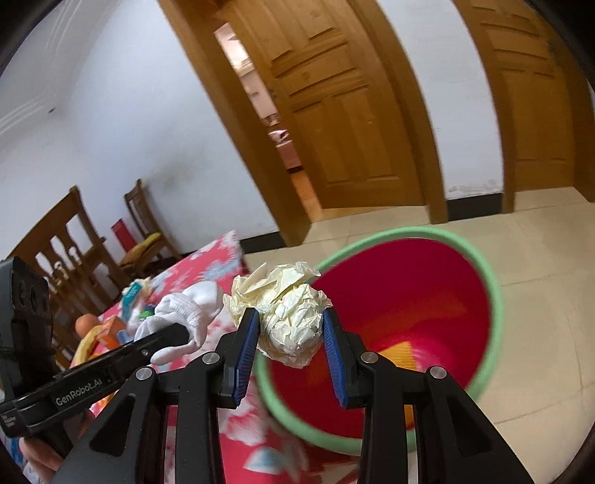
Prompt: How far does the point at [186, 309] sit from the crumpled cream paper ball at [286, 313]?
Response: around 8.4 cm

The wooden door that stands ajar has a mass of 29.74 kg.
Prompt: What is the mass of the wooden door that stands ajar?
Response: The mass of the door is 29.74 kg.

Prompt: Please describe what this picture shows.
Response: The picture shows a black gripper with blue-lined fingers holding a crumpled cream item near a round container with a red interior and a green rim, in a room with wooden doors and chairs.

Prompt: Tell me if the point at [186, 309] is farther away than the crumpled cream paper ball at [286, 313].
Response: yes

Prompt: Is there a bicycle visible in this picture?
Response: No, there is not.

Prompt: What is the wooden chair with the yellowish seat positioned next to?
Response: The chair is positioned next to a white wall.

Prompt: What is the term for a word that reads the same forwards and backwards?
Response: Such a word is called a palindrome.

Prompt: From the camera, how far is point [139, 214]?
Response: around 164.6 cm

